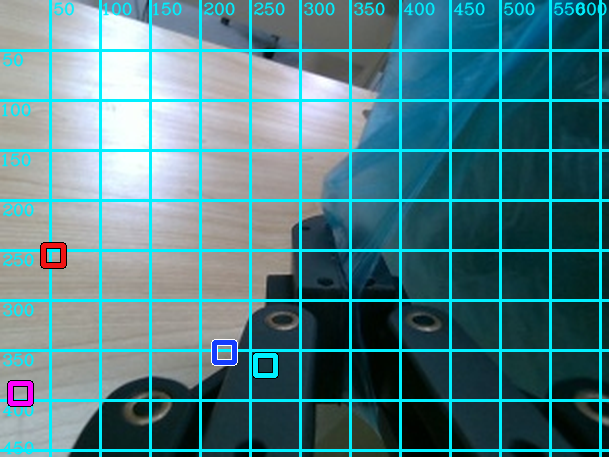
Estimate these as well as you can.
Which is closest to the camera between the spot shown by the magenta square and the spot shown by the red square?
the spot shown by the magenta square

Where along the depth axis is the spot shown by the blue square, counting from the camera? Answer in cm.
around 19.4 centimeters

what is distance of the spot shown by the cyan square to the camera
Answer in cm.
around 6.1 centimeters

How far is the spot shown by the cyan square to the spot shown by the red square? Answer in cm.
around 16.7 centimeters

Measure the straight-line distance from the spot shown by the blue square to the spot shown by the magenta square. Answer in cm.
around 8.0 centimeters

